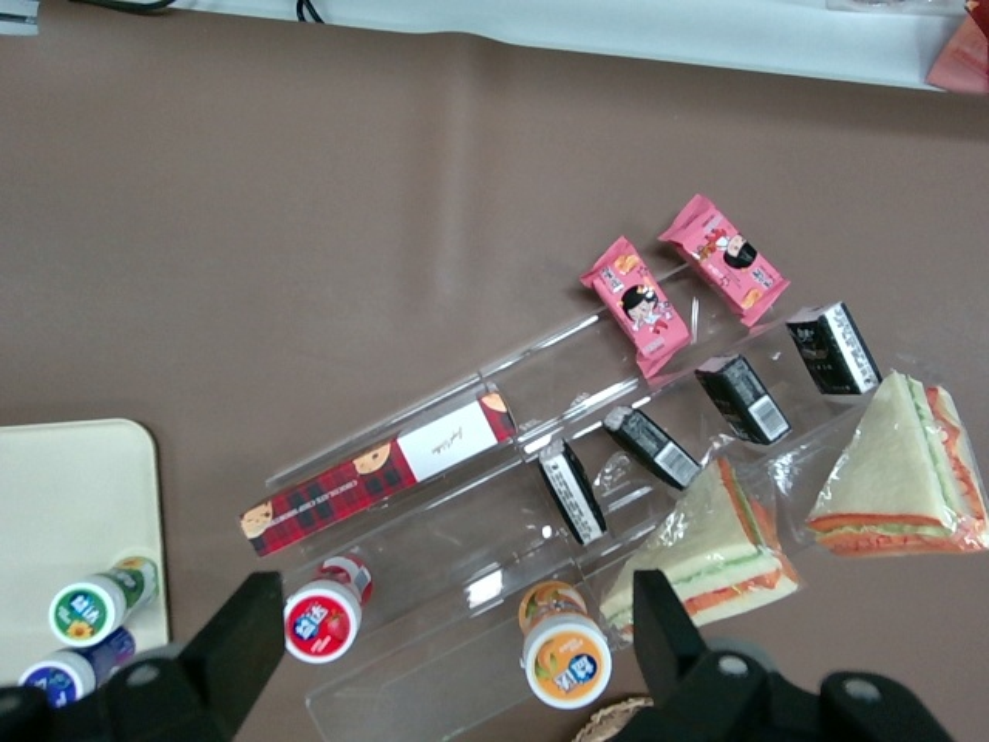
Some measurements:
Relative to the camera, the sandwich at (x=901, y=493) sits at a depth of 39 centimetres.
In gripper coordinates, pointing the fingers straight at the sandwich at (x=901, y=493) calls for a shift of 27 centimetres right and 6 centimetres down.
